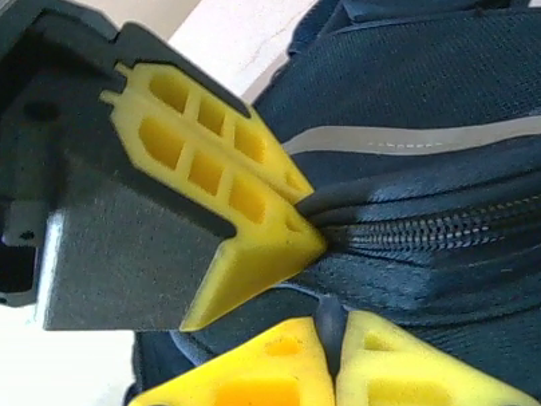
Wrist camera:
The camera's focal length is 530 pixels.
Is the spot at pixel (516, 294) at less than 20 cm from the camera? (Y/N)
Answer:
Y
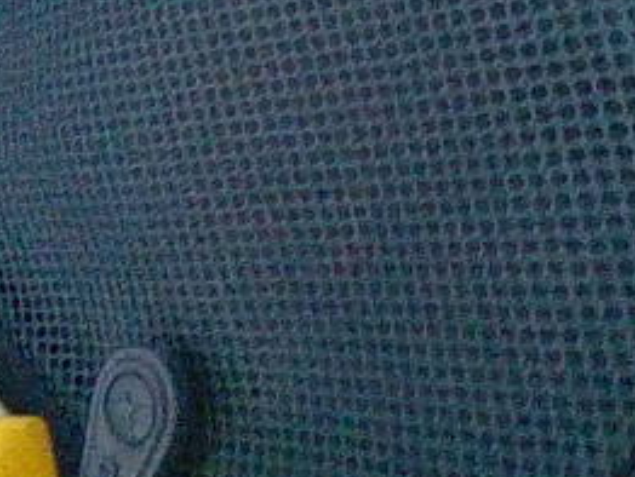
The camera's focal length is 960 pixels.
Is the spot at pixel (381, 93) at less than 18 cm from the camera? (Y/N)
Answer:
Y
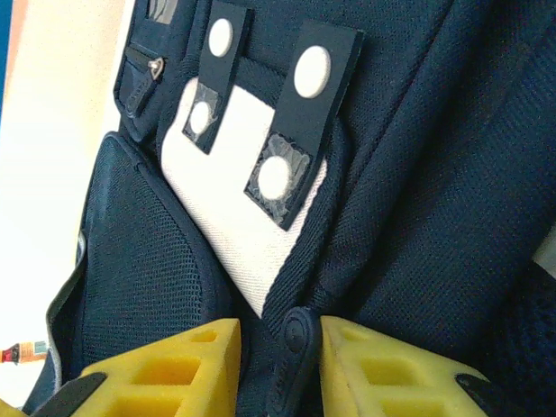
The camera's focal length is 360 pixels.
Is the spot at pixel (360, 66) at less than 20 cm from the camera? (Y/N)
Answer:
Y
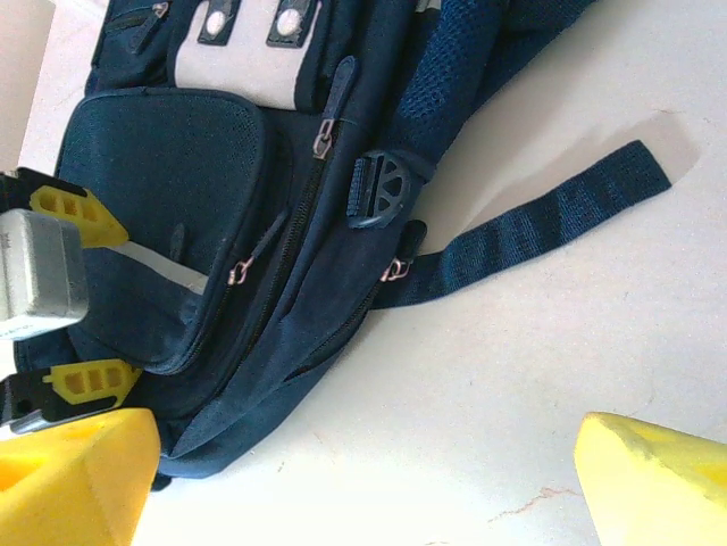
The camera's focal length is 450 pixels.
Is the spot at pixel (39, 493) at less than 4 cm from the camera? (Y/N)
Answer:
N
